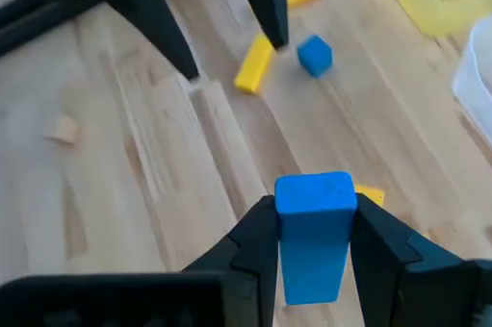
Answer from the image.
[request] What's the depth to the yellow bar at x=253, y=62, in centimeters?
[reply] 38.8cm.
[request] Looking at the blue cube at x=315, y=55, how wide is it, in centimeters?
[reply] 3.9cm.
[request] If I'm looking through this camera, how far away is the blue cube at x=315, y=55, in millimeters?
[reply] 360mm.
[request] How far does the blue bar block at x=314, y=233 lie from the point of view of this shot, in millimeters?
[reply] 96mm.
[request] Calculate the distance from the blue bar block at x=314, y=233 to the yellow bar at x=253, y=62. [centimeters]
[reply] 32.6cm.
